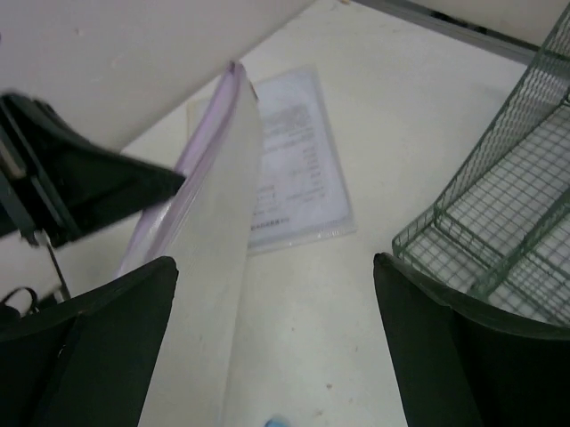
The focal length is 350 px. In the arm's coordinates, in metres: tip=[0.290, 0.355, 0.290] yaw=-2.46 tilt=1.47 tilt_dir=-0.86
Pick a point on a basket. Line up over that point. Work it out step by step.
Basket: at (492, 239)
Going straight down, the gripper lands at: (351, 371)
Error right in the picture: about 0.168 m
Error up in the picture: about 0.123 m
Picture right, in the arm's axes = (cos(yaw), sin(yaw)) = (cos(-2.46), sin(-2.46)) = (-0.777, -0.630)
Picture up, in the arm's axes = (-sin(yaw), cos(yaw)) = (0.630, -0.777)
Move = error right * picture right + error up * picture up = 0.168 * (-0.777, -0.630) + 0.123 * (0.630, -0.777) = (-0.053, -0.201) m
Target = tip + move = (0.290, 0.355) + (-0.053, -0.201) = (0.237, 0.154) m
Distance to move = sqrt((-0.053)^2 + (-0.201)^2) = 0.208 m
Lined up already (within 0.02 m)? 0.208 >= 0.02, so no
